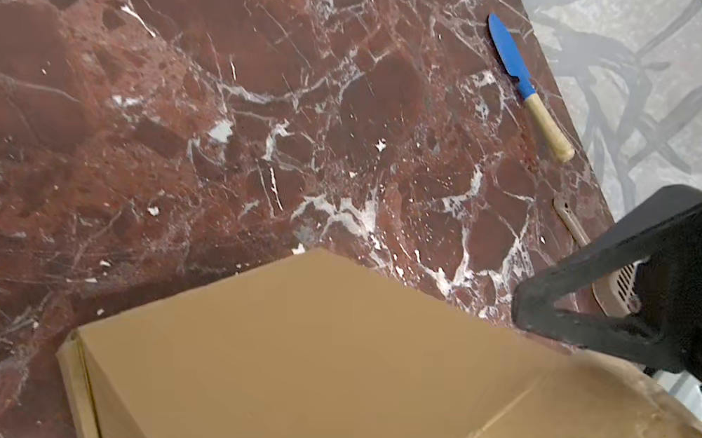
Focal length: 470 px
Quick one: depth of point (403, 5) in cm? Round it.
=> 53 cm.
Point (73, 36) vs point (417, 15), which is nearer the lens?
=> Point (73, 36).
Give the 3D distance separating point (73, 36) and point (559, 140). (Unit: cm) Round it.
=> 53 cm.
Estimate the distance that separates point (417, 15) and point (586, 426). (Unit: cm) Round it.
=> 47 cm.
Compute the depth of point (252, 38) in camera coordinates. (Unit: cm) Round it.
=> 38 cm.
distance camera point (586, 426)
(Unit: cm) Round it.
=> 16 cm.
